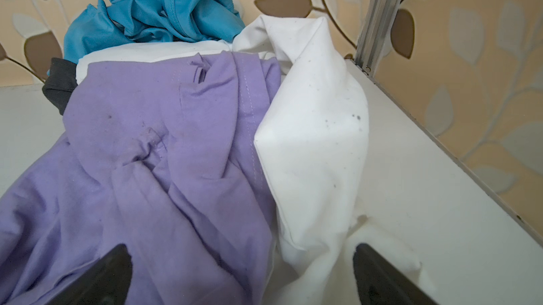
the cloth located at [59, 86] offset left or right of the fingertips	0.21 metres left
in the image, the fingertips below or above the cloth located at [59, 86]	below
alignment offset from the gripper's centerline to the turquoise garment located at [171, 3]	0.08 metres left / 0.09 metres up
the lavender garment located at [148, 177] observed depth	0.15 metres
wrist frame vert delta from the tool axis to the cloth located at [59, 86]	0.01 metres up
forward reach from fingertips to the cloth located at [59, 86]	0.20 metres
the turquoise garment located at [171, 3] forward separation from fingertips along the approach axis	0.26 metres
